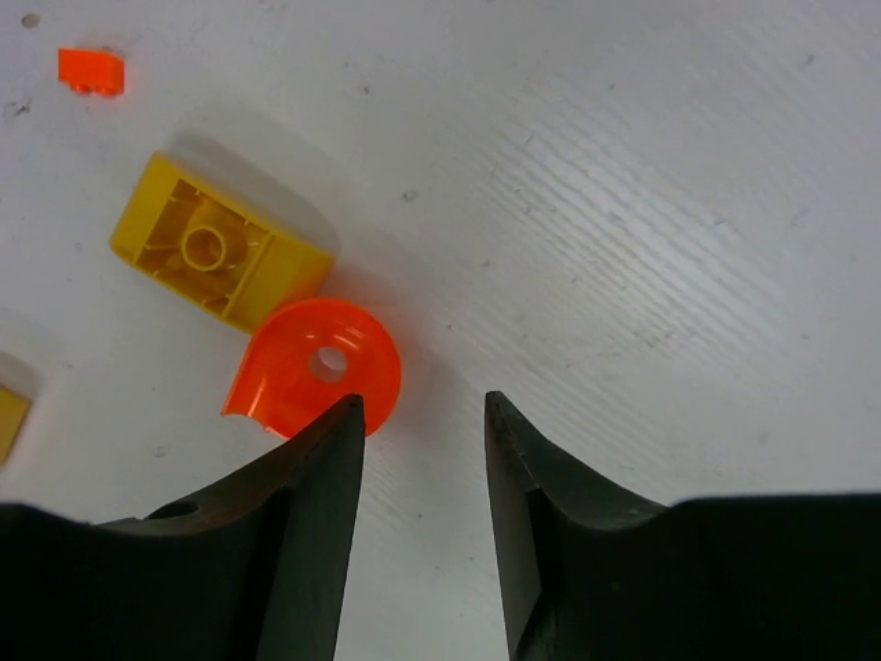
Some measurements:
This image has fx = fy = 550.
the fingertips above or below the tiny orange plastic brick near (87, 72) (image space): below
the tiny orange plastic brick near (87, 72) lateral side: left
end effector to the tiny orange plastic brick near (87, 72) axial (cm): 8.6
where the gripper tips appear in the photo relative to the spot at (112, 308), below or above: below
